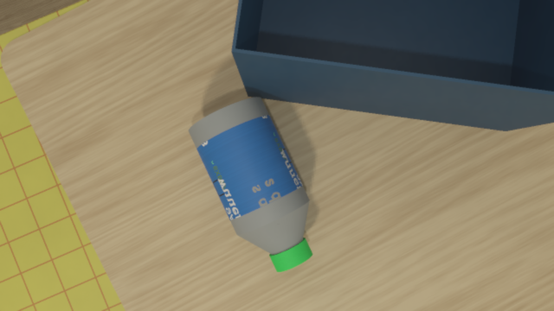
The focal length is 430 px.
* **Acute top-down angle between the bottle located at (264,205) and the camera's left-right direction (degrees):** 65
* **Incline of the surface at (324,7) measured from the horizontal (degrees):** 0
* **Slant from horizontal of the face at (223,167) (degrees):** 30
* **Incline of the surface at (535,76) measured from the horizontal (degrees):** 90
